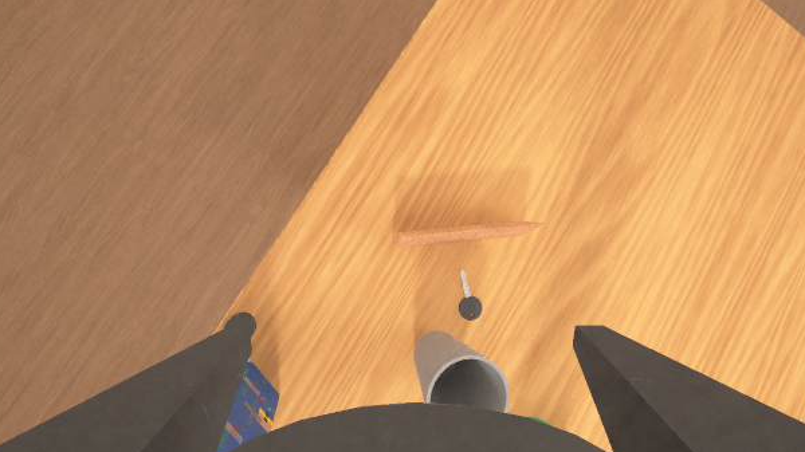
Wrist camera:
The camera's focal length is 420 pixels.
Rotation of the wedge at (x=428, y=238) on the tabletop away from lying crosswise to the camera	5°
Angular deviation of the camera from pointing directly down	10°
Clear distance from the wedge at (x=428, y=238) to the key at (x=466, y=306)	28 mm
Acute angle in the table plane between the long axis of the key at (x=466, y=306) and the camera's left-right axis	69°
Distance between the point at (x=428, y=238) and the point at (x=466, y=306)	92 mm
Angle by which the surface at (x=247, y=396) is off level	90°
